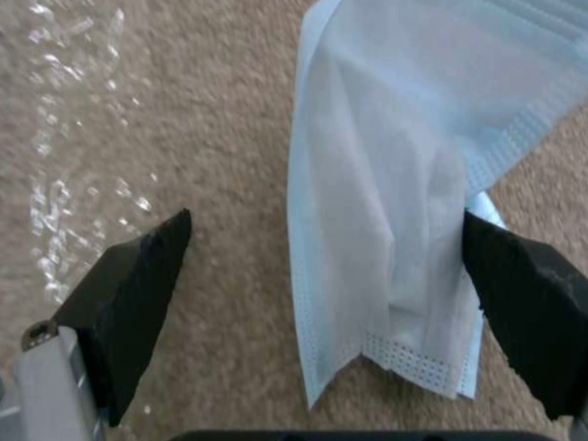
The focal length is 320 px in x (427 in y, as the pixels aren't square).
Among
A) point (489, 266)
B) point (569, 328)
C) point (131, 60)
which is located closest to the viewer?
point (569, 328)

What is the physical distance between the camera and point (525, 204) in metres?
0.141

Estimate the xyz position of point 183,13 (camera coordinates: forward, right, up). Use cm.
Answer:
(13.1, -4.5, 6.3)

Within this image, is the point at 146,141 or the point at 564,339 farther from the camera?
the point at 146,141

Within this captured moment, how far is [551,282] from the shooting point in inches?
3.09

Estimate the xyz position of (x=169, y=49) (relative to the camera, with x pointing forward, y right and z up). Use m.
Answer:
(0.127, -0.049, 0.051)

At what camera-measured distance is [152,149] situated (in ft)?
0.395

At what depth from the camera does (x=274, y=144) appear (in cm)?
13.1

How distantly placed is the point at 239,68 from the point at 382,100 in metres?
0.059

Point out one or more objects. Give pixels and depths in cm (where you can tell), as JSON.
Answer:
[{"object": "carpet", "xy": [211, 117], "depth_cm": 12.7}, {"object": "blue face mask", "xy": [402, 150]}]

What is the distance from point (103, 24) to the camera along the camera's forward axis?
0.124m

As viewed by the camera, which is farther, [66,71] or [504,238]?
[66,71]

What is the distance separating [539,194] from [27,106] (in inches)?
8.15

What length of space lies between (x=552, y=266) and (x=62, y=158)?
0.506 feet

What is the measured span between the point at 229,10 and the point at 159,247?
0.083m

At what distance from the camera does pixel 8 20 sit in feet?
0.386

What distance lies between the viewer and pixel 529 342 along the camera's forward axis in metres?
0.085

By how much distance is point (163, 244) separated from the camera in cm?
10.0
